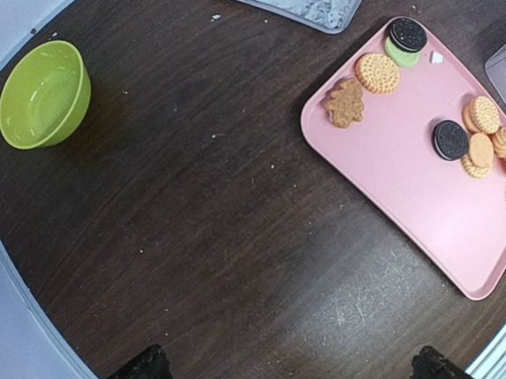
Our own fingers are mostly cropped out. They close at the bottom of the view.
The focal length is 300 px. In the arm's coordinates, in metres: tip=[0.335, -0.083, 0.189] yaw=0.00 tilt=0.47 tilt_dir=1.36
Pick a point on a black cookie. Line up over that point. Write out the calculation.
Black cookie: pixel (451, 142)
Spot straight below the gripper: (270, 277)
Gap right in the image ~ 0.195 m
Gap up in the image ~ 0.141 m
Image right, in the arm's axes = (cos(yaw), sin(yaw)) = (cos(0.00), sin(0.00)) = (1.000, 0.000)
Image up, in the arm's axes = (-sin(yaw), cos(yaw)) = (0.000, 1.000)
Move = gap right * image right + gap up * image up = 0.195 * (1.000, 0.000) + 0.141 * (0.000, 1.000) = (0.195, 0.141) m
Goal = tip + move = (0.335, -0.083) + (0.195, 0.141) = (0.530, 0.058) m
Length of the move = sqrt(0.195**2 + 0.141**2) = 0.241 m
Lined up to begin with (within 0.02 m)? 0.241 >= 0.02, so no
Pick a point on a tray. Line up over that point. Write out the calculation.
Tray: pixel (459, 218)
Spot straight below the gripper: (270, 277)
Gap right in the image ~ 0.212 m
Gap up in the image ~ 0.058 m
Image right, in the arm's axes = (cos(yaw), sin(yaw)) = (cos(0.00), sin(0.00)) = (1.000, 0.000)
Image up, in the arm's axes = (-sin(yaw), cos(yaw)) = (0.000, 1.000)
Move = gap right * image right + gap up * image up = 0.212 * (1.000, 0.000) + 0.058 * (0.000, 1.000) = (0.212, 0.058) m
Goal = tip + move = (0.335, -0.083) + (0.212, 0.058) = (0.547, -0.025) m
Length of the move = sqrt(0.212**2 + 0.058**2) = 0.220 m
Lined up to begin with (within 0.02 m)? 0.220 >= 0.02, so no
